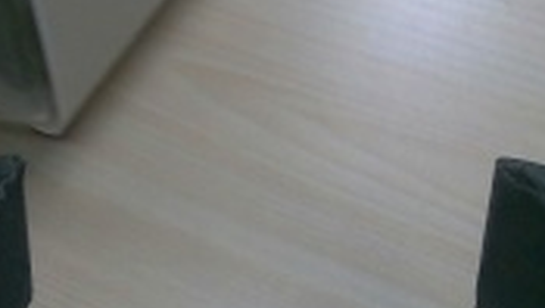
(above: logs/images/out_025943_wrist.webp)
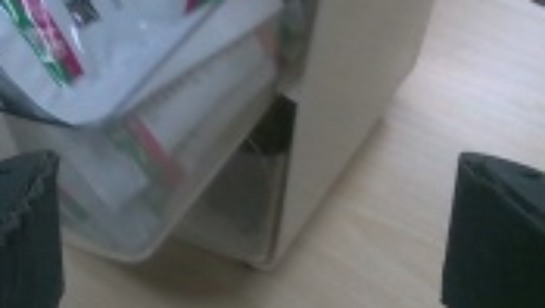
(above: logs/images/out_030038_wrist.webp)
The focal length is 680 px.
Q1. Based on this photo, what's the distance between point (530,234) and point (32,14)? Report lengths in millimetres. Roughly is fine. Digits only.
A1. 99

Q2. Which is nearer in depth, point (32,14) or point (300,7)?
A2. point (32,14)

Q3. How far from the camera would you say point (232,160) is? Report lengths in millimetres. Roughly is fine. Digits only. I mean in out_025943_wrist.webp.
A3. 222

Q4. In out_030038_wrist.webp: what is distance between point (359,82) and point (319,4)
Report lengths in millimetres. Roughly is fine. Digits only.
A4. 80

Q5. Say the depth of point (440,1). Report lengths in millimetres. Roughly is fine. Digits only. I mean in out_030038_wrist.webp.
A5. 447

